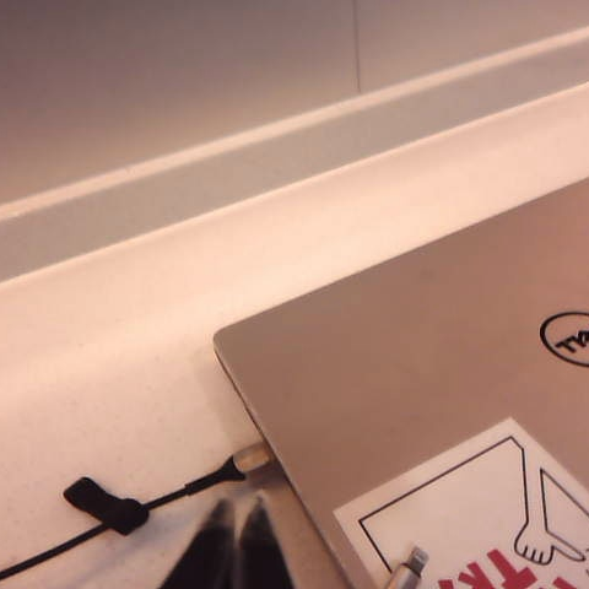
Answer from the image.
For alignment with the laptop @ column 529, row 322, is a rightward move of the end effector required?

yes

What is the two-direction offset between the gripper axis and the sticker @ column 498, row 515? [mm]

87 right and 98 down

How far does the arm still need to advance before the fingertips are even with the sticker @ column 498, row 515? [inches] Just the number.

3.3

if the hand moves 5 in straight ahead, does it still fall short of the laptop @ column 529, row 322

yes

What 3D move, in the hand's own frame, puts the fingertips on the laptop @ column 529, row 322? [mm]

131 right, 75 down and 186 forward

